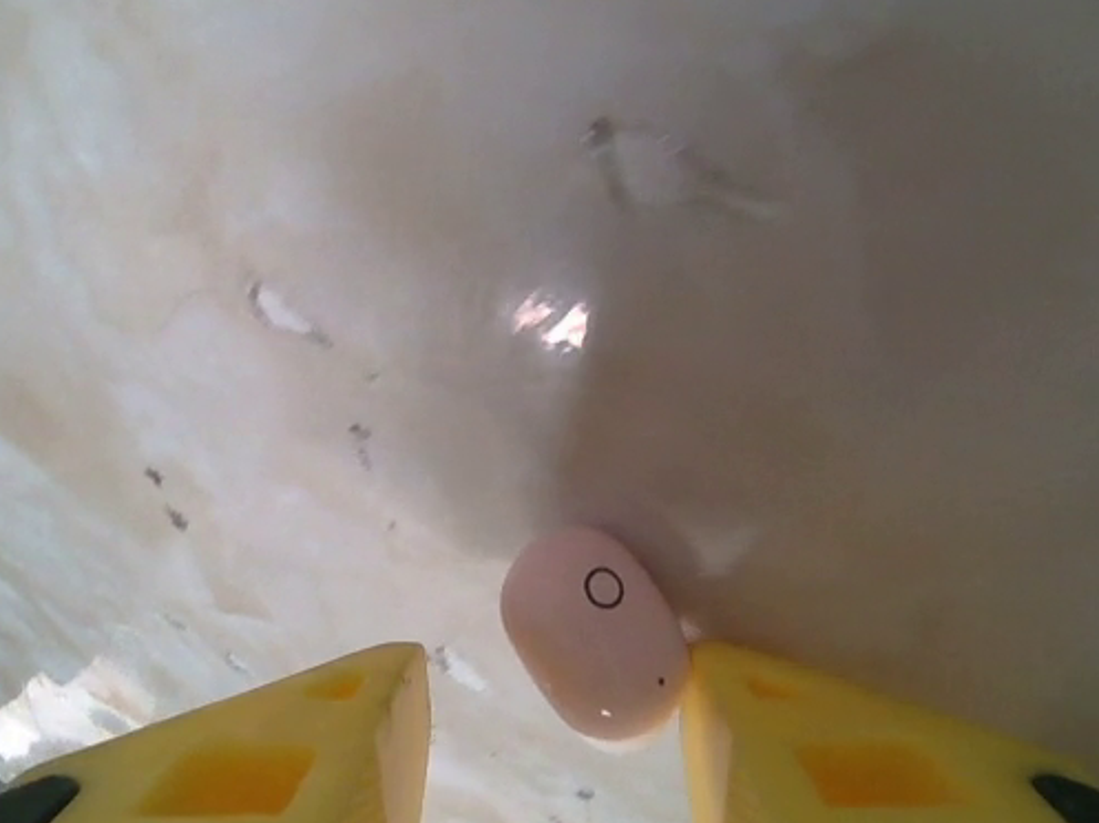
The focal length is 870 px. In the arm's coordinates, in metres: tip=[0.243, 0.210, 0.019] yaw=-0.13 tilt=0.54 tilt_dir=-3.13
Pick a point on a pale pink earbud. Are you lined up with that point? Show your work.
Pale pink earbud: pixel (591, 629)
Going straight down, the gripper lands at: (556, 685)
Offset right in the image ≈ 0.004 m
Offset up in the image ≈ 0.011 m
Image right, in the arm's axes = (cos(yaw), sin(yaw)) = (cos(-0.13), sin(-0.13)) = (0.992, -0.130)
Image up, in the arm's axes = (-sin(yaw), cos(yaw)) = (0.130, 0.992)
Move = offset right * image right + offset up * image up = 0.004 * (0.992, -0.130) + 0.011 * (0.130, 0.992) = (0.005, 0.010) m
New position = tip + move = (0.243, 0.210) + (0.005, 0.010) = (0.248, 0.220) m
Length of the move = sqrt(0.005^2 + 0.010^2) = 0.011 m
Lined up (within 0.02 m)? 0.011 < 0.02, so yes
